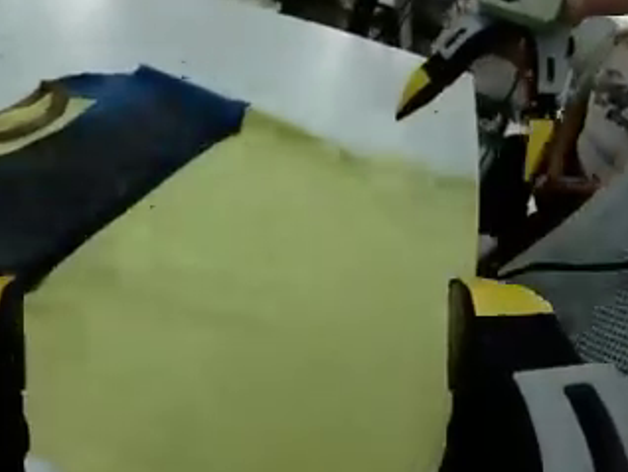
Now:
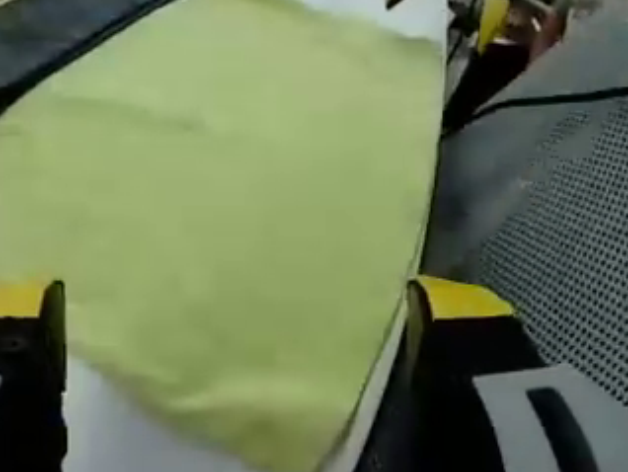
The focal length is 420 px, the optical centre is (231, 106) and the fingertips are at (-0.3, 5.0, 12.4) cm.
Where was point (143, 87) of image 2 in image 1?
[180, 255]
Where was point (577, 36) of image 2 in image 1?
[616, 192]
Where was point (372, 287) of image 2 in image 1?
[405, 463]
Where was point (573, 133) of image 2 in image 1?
[606, 306]
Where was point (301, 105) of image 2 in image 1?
[340, 276]
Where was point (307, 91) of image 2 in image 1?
[346, 258]
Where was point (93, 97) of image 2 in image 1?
[129, 268]
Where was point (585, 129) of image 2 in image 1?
[618, 302]
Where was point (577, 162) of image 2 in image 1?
[607, 338]
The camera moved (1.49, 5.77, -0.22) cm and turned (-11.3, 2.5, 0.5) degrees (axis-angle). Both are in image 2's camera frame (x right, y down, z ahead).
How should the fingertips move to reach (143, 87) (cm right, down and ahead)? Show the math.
Same point in image 1: (180, 255)
Lens distortion: too large to triangulate
Depth ≈ 26.2 cm
Right of the camera = (x - centre x) * depth / focal length = (143 - 231) * 26.2 / 420 = -5.5 cm
Down from the camera = (y - centre y) * depth / focal length = (87 - 106) * 26.2 / 420 = -1.2 cm
Offset = (right, down, depth) - fingertips = (-5.5, -1.2, 26.2) - (-0.3, 5.0, 12.4) = (-5.2, -6.2, 13.8) cm
Between the fingers? no
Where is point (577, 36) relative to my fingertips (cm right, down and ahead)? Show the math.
Same point in image 1: (616, 192)
Lens distortion: too large to triangulate
Depth ≈ 19.7 cm
Right of the camera ≈ 22.0 cm
Down from the camera ≈ -4.5 cm
Offset = (right, down, depth) - fingertips = (22.0, -4.5, 19.7) - (-0.3, 5.0, 12.4) = (22.3, -9.5, 7.3) cm
Between the fingers? no
